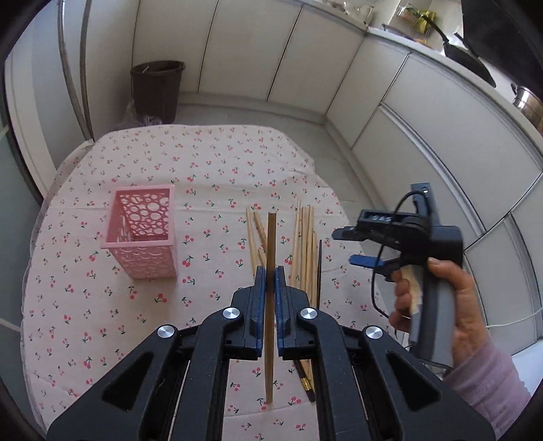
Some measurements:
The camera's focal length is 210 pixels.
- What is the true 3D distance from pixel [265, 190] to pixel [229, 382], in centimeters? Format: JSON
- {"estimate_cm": 31.6}
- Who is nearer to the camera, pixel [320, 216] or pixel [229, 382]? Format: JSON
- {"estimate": "pixel [229, 382]"}
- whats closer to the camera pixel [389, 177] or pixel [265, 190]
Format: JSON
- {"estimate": "pixel [265, 190]"}
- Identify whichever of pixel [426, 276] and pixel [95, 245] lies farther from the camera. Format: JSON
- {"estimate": "pixel [95, 245]"}
